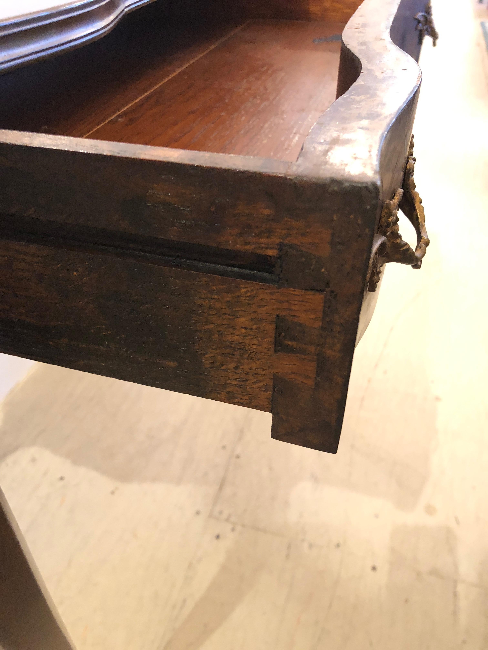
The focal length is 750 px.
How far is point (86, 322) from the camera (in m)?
0.300
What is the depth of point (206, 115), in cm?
38.1
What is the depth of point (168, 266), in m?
0.269
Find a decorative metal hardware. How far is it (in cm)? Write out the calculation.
Location: (392, 232)
Edges: (374, 290), (412, 136)
Apparent size = √((412 − 374)² + (290 − 136)²) = 159 px
Physical size ≈ 6.0 cm
Depth = focal length × physical size ÷ apparent size = 750 × 6.0 ÷ 159 = 28.3 cm
